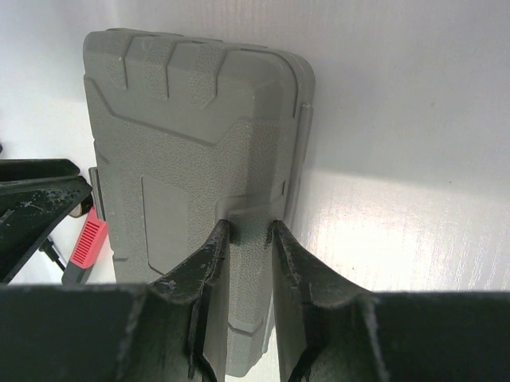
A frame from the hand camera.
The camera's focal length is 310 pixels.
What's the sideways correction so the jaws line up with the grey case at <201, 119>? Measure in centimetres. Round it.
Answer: left: 2 centimetres
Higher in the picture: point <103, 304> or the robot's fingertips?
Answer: the robot's fingertips
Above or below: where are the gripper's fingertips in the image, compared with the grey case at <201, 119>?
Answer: below
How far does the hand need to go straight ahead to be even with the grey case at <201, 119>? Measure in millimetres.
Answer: 27 millimetres
